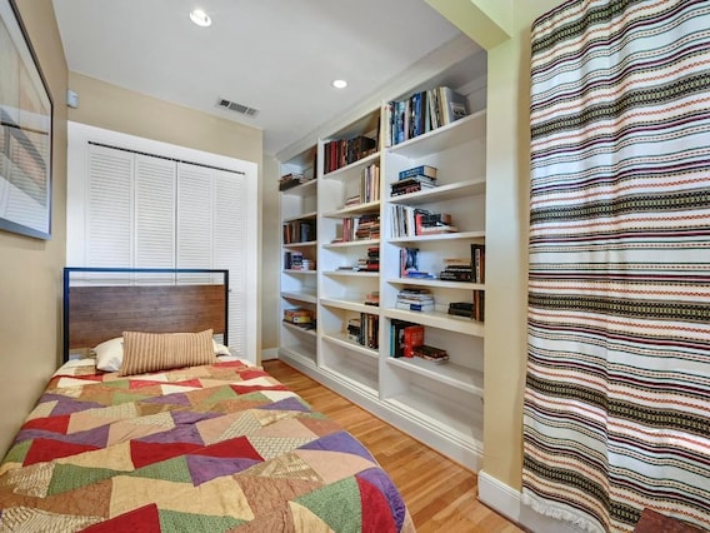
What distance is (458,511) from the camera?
1515 mm

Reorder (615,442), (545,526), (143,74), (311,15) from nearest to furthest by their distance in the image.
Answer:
(615,442) < (545,526) < (311,15) < (143,74)

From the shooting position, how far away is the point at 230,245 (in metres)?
2.86

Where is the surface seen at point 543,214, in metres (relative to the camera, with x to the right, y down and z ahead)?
(0.74, -0.20, 1.29)

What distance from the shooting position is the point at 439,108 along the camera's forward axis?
2.07 m

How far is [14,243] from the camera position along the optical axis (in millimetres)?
1135

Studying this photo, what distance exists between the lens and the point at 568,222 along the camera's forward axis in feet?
4.04

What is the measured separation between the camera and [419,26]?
1.78 meters

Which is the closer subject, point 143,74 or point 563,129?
point 563,129

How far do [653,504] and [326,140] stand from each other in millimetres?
3034

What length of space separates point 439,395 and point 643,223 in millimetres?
1756

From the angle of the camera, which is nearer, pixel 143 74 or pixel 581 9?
pixel 581 9

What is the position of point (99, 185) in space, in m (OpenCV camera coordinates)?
(-1.81, -0.57, 2.28)

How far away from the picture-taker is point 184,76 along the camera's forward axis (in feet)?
7.40

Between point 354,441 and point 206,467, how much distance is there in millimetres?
458

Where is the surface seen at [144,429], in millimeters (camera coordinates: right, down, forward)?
(-741, 573, 1131)

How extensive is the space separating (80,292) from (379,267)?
1.99 metres

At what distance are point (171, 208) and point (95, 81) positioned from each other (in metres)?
0.98

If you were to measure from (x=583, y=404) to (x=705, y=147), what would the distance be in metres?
0.89

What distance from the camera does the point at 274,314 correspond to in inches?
150

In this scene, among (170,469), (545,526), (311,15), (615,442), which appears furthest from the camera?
(311,15)

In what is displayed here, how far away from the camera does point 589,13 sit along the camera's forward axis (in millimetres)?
1174

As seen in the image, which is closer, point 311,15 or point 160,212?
point 311,15
